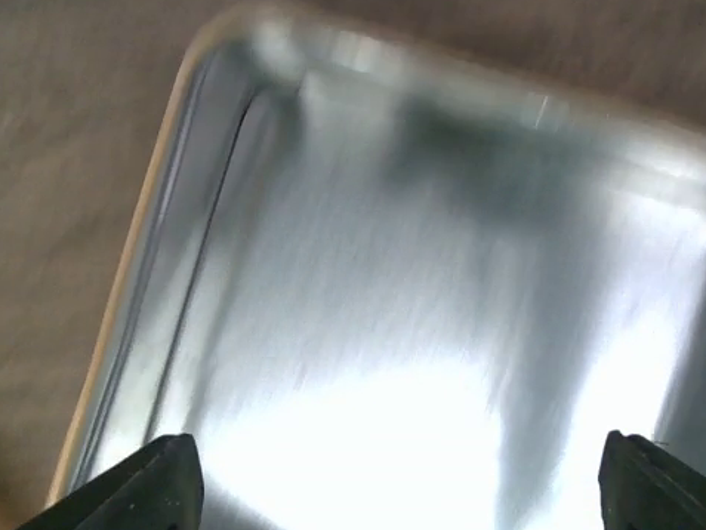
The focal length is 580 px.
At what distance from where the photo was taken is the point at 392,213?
0.607 feet

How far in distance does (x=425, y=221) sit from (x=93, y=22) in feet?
0.41

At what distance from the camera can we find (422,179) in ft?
0.60

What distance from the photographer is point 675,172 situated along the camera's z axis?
0.18 metres

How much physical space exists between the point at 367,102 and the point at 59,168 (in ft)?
0.34

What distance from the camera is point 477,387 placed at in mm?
184

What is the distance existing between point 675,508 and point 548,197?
0.415 feet

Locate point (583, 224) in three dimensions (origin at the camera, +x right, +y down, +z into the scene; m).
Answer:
(0.074, -0.013, 0.181)

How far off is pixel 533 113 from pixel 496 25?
0.03 m

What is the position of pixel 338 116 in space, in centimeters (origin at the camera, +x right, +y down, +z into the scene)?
(-0.5, -4.8, 18.6)

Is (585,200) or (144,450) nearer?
(144,450)

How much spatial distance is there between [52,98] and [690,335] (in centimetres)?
22.2

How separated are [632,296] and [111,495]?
162 mm

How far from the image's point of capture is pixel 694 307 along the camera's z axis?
0.18 metres

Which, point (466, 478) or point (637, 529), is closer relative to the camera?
point (637, 529)

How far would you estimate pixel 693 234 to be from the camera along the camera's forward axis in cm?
17.8

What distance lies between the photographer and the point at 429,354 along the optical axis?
0.608 ft

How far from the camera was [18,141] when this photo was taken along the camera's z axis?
0.20 metres

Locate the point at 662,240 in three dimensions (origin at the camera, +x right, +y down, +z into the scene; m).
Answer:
(0.100, -0.008, 0.179)

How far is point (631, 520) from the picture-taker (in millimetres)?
81

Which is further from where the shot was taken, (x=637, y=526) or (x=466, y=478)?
(x=466, y=478)
